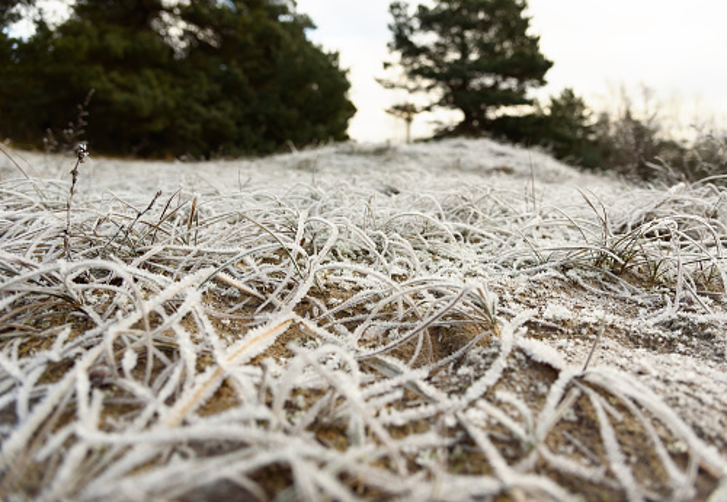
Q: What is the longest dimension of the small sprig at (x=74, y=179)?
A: Looks like 12.0 cm.
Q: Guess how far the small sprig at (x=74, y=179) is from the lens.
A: I'd estimate 50.8 cm.
